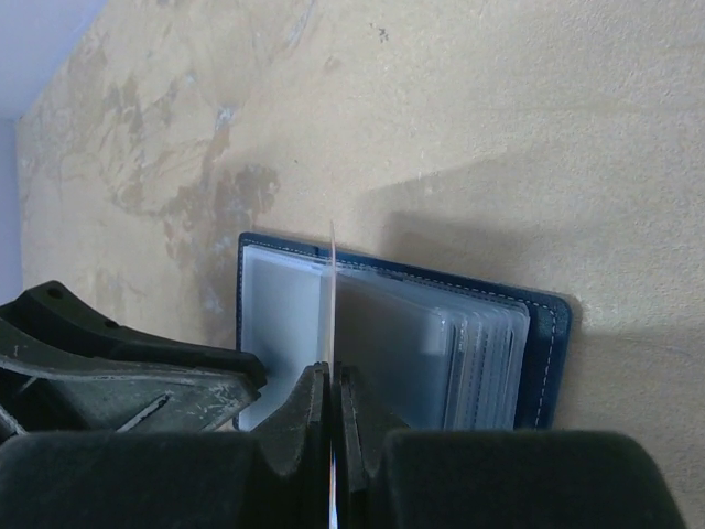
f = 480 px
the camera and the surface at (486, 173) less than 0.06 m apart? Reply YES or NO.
NO
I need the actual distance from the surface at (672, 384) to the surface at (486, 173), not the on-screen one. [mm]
75 mm
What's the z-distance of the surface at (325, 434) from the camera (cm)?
8.7 cm
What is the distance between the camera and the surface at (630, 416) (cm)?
12.1 cm
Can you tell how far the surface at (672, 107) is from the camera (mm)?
114 mm
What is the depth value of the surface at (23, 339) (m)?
0.194 m
